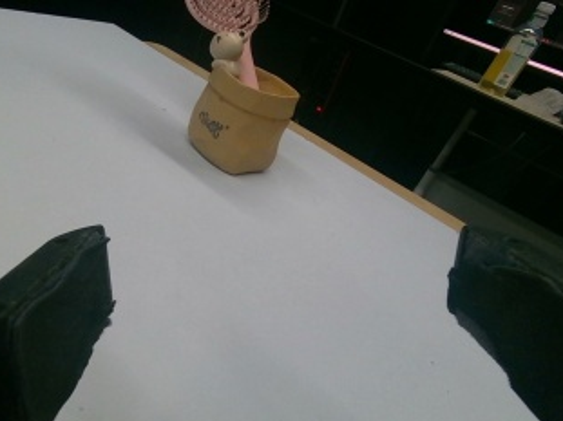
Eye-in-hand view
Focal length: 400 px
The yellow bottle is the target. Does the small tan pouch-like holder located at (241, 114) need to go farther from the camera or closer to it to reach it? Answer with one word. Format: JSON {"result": "farther"}
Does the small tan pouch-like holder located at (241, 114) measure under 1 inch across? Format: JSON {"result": false}
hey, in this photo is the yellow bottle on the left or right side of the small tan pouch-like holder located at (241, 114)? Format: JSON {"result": "right"}
